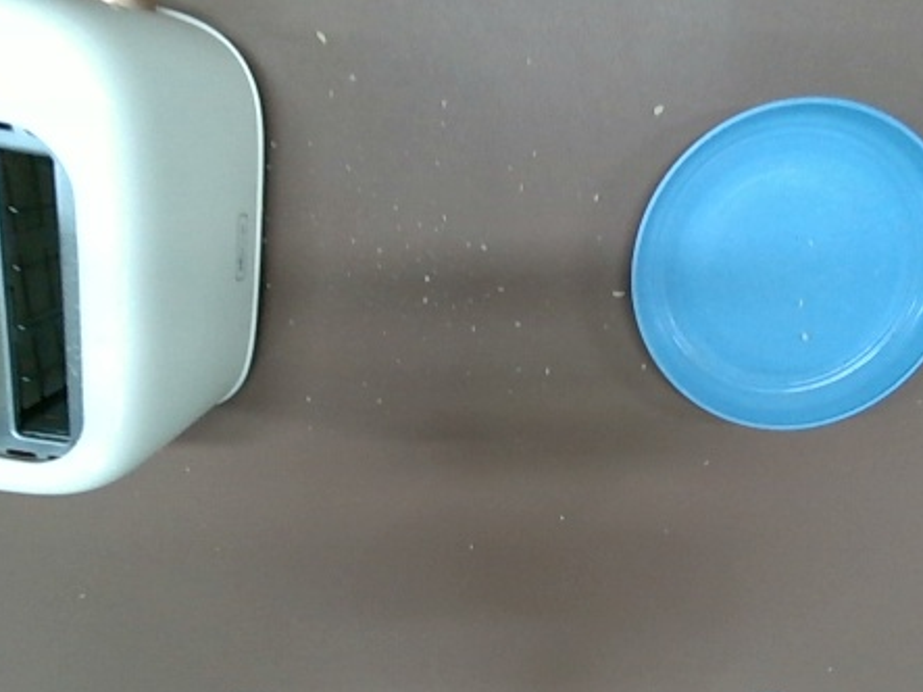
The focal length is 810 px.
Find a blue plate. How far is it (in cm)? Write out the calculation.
Position in the image: (801, 263)
Edges: (797, 99), (797, 428)
Apparent span = 428 − 99 = 329 px
True span ≈ 19.9 cm
Depth = focal length × true span ÷ apparent span = 810 × 19.9 ÷ 329 = 49.0 cm
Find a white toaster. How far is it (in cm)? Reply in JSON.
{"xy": [151, 190], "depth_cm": 34.8}
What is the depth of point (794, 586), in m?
0.58
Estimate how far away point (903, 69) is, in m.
0.46
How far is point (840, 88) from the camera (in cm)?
46.6
